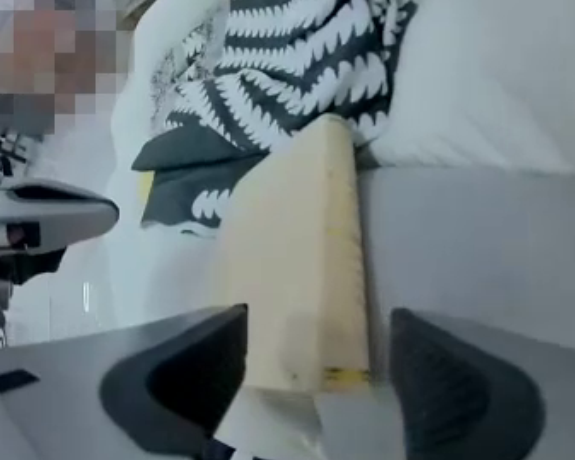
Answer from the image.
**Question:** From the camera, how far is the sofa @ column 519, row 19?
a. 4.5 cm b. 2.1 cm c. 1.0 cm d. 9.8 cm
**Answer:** d

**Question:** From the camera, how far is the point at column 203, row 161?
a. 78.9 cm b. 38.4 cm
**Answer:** b

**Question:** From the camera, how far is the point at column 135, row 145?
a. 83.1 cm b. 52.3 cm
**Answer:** b

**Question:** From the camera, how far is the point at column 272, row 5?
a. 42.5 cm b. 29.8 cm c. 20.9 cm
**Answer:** b

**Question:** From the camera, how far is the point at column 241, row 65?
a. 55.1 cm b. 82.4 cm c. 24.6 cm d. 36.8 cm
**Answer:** d

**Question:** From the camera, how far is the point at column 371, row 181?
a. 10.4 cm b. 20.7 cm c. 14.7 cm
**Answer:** b

